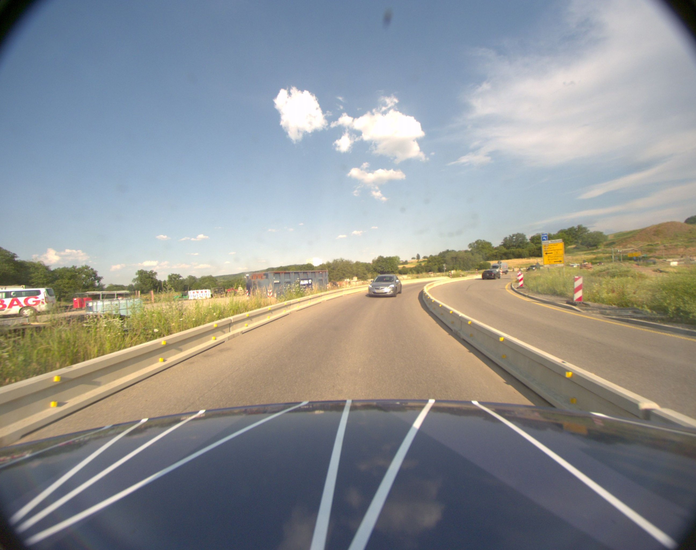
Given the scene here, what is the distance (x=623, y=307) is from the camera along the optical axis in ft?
32.7

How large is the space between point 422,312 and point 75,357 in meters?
9.56

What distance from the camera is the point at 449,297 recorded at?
15.4m

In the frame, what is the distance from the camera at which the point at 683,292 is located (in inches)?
255

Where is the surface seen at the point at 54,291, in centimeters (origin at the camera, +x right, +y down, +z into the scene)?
(-2241, 106, 1856)

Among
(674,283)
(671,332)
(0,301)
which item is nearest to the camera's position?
(671,332)

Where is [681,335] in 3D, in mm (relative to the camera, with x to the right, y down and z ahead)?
(7760, 1352, 5717)

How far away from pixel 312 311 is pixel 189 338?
256 inches

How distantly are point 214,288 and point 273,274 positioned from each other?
59.5 ft

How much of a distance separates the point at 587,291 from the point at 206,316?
654 inches

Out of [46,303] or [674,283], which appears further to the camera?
[46,303]

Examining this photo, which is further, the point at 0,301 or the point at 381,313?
the point at 0,301

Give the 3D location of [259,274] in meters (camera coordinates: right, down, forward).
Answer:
(-6.18, -0.22, 16.74)

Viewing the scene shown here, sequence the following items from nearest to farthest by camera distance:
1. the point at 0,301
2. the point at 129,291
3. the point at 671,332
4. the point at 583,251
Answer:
the point at 671,332 → the point at 583,251 → the point at 0,301 → the point at 129,291

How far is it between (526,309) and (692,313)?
4767 millimetres

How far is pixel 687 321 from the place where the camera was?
259 inches

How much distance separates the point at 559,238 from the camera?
29.3 m

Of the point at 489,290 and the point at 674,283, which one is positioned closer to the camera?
the point at 674,283

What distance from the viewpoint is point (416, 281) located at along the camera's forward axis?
3538 cm

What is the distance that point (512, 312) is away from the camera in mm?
9654

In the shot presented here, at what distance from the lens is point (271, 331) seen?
7.24m

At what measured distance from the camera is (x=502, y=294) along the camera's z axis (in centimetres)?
1680

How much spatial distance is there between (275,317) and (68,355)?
532cm
